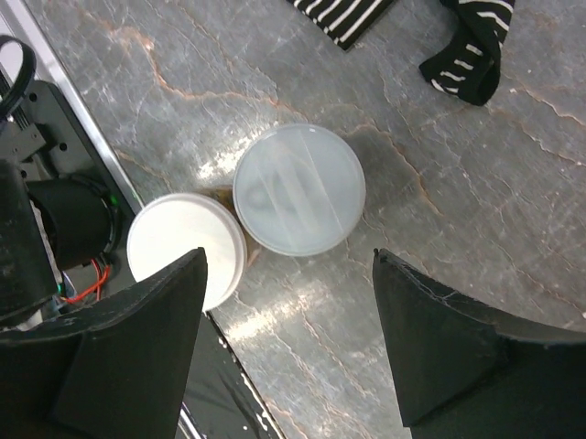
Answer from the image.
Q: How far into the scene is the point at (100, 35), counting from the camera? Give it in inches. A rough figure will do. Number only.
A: 10
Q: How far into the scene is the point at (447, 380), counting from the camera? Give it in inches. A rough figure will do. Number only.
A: 3
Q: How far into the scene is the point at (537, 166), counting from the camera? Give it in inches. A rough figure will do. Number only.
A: 9
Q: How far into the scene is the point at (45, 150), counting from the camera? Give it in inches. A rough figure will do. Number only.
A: 10
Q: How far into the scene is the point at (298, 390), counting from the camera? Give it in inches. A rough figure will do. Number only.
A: 11
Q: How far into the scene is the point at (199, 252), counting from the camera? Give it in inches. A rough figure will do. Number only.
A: 6
